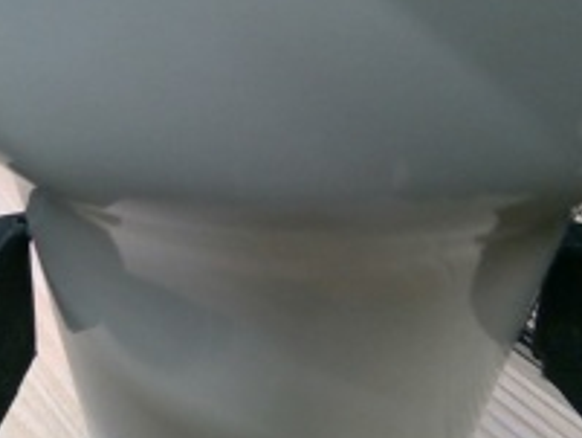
<question>i need the depth for pixel 369,343
1: 137mm 2: 236mm 3: 80mm</question>
<answer>3: 80mm</answer>
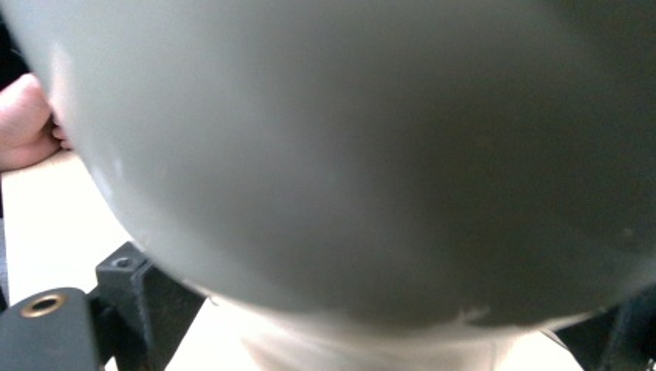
<question>i need the depth for pixel 141,340
1: 39mm 2: 66mm</question>
<answer>2: 66mm</answer>
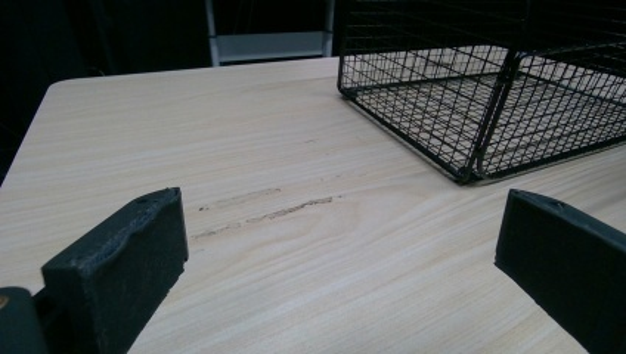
<question>i need the depth for pixel 442,140
1: 282mm 2: 181mm 3: 437mm</question>
<answer>1: 282mm</answer>
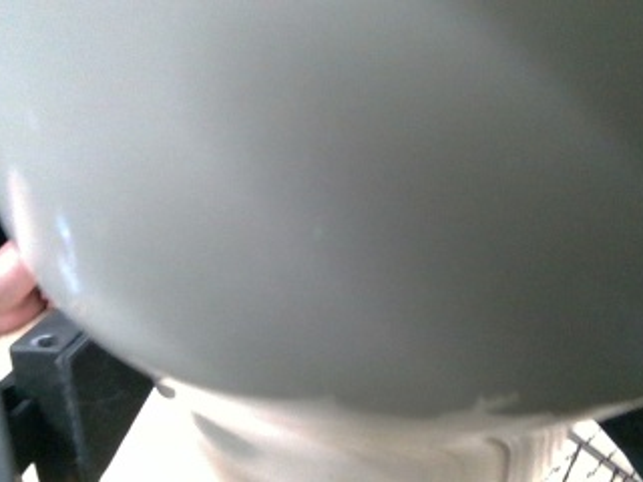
<question>i need the depth for pixel 1,368
1: 737mm 2: 1604mm 3: 339mm</question>
<answer>3: 339mm</answer>
